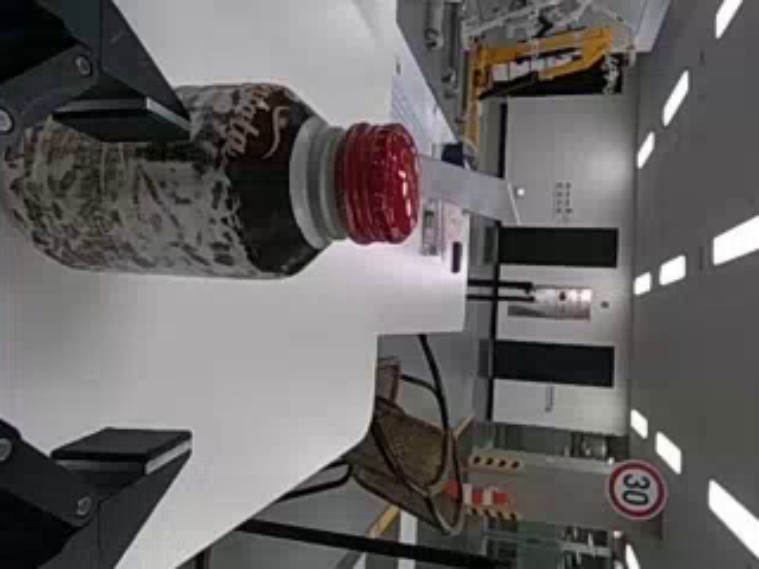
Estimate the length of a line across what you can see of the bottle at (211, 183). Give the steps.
Physical span ≈ 5.9 cm
Edge pixels: (211, 86), (211, 276)
Span in pixels = 276 - 86 = 190 px
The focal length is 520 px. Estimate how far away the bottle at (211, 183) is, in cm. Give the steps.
Distance from the camera = focal length · physical span / span in pixels = 520 · 5.9 / 190 = 16.1 cm
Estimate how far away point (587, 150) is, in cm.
815.1
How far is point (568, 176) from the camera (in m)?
8.186
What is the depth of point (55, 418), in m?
0.188
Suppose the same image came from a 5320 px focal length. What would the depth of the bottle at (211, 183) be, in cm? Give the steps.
Distance from the camera = focal length · physical span / span in pixels = 5320 · 5.9 / 190 = 165.2 cm
